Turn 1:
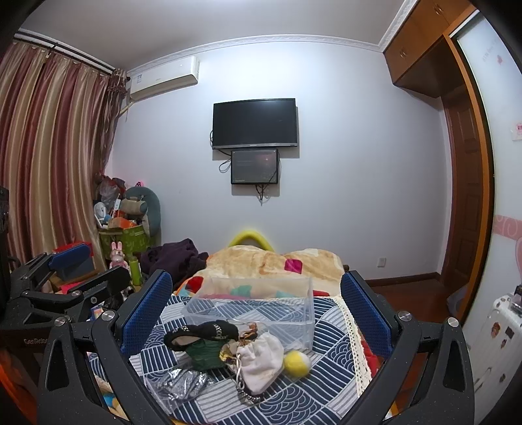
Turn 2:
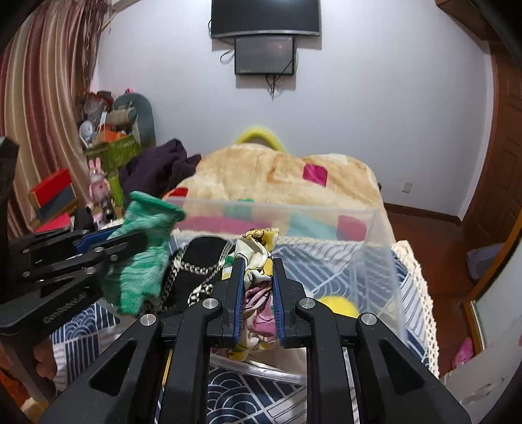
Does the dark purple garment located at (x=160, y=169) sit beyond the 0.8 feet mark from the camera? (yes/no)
Yes
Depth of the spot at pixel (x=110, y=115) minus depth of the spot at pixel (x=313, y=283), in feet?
3.4 feet
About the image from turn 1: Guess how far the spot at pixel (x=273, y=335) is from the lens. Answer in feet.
1.0 feet
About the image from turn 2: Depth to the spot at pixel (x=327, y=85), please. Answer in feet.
3.5 feet
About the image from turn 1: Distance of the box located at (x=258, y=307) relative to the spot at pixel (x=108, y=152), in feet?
7.8 feet
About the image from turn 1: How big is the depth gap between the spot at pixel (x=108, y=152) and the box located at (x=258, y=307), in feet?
4.4 feet
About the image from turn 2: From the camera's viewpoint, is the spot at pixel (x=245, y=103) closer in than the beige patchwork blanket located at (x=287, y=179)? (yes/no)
No
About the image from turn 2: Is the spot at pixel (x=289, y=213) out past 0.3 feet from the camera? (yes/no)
Yes
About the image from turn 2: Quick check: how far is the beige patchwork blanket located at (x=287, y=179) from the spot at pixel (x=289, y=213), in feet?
1.3 feet
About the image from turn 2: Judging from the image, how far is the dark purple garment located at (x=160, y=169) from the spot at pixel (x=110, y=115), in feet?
4.4 feet
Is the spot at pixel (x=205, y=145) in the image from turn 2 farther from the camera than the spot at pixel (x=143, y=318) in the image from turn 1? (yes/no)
Yes
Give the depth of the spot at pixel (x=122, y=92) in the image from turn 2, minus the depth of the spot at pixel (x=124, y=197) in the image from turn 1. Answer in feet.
-1.7 feet
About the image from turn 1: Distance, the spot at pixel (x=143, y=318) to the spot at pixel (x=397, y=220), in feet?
6.6 feet
